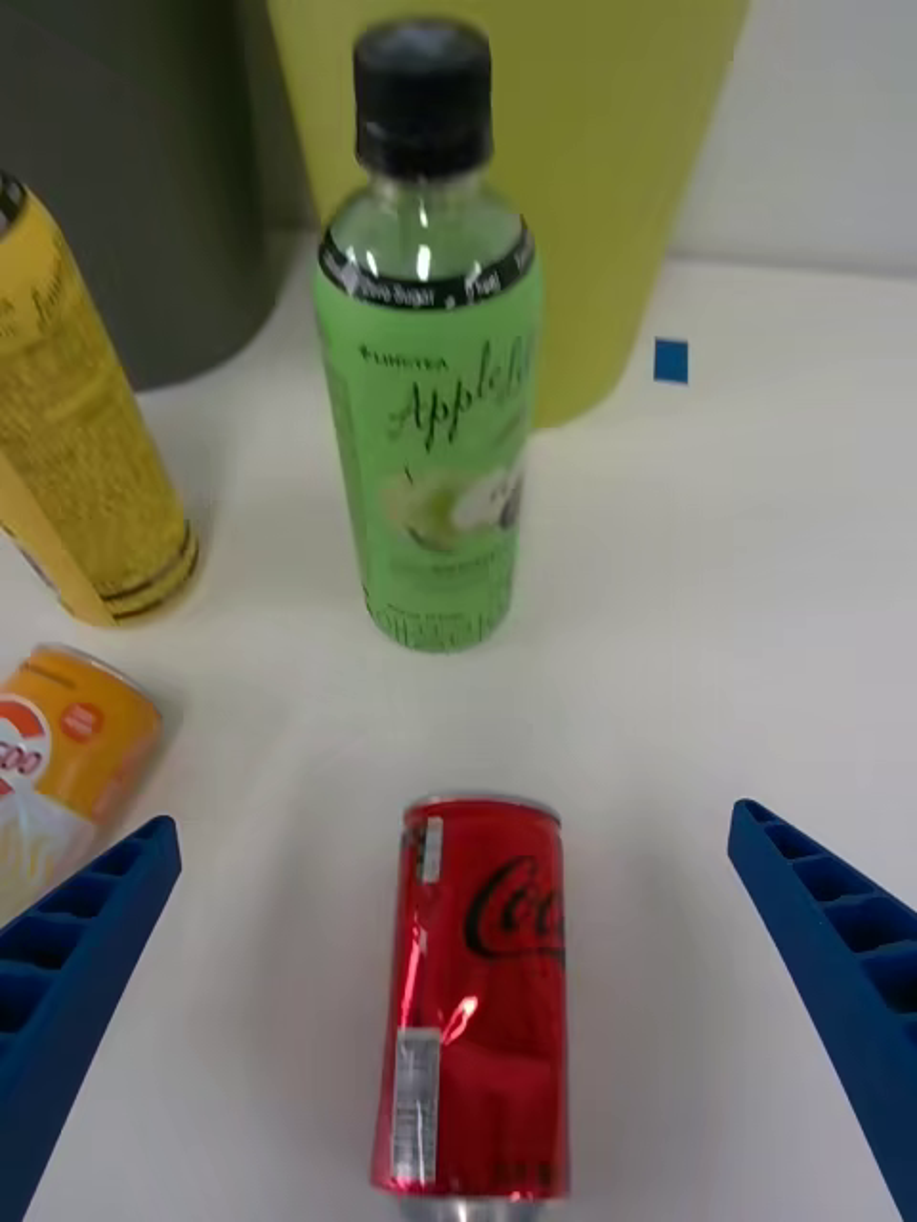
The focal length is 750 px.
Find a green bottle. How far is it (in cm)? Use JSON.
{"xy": [430, 421], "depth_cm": 20.7}
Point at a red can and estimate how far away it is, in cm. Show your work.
Pixel: (478, 995)
Endpoints: (390, 999), (564, 999)
Size in pixels = 564 - 390 = 174 px
Real size ≈ 4.6 cm
Depth = focal length · real size / size in pixels = 750 · 4.6 / 174 = 19.8 cm
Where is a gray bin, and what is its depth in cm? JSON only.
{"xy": [134, 174], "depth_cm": 31.3}
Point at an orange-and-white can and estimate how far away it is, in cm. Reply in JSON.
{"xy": [65, 755], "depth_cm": 23.7}
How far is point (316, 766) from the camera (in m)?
0.281
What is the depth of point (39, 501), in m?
0.253
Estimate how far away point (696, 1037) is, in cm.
23.4
